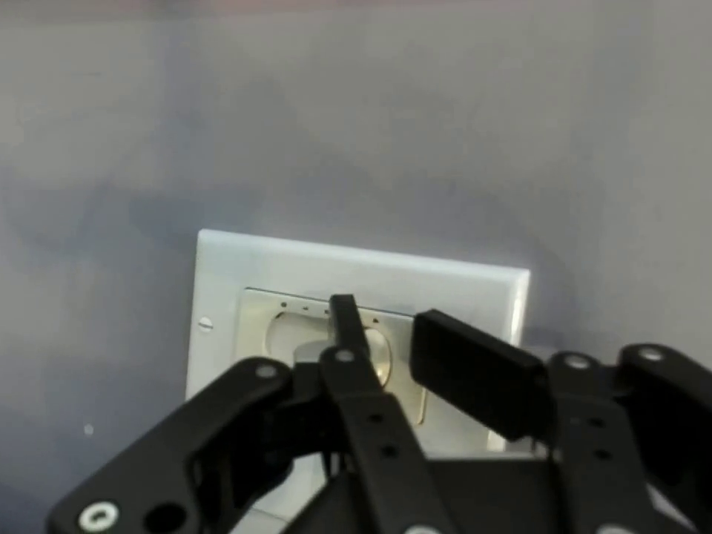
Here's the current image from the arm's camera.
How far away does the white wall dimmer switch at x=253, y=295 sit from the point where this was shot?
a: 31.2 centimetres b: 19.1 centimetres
b: 19.1 centimetres
